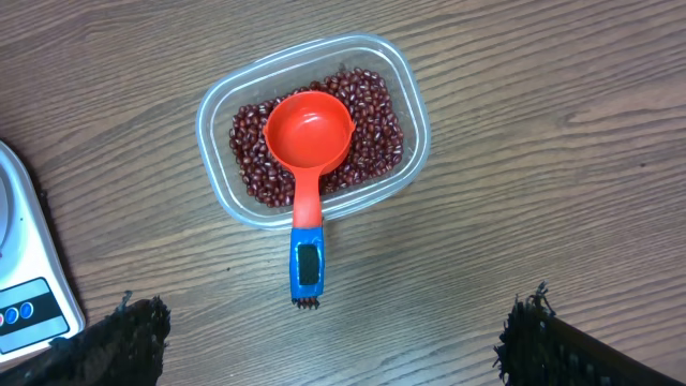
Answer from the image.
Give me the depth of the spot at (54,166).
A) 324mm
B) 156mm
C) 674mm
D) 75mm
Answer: A
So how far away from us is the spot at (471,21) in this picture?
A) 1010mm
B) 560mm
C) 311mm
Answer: C
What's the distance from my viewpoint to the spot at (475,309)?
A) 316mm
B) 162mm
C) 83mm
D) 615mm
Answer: A
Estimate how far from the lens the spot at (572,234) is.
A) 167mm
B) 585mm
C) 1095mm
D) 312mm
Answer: D
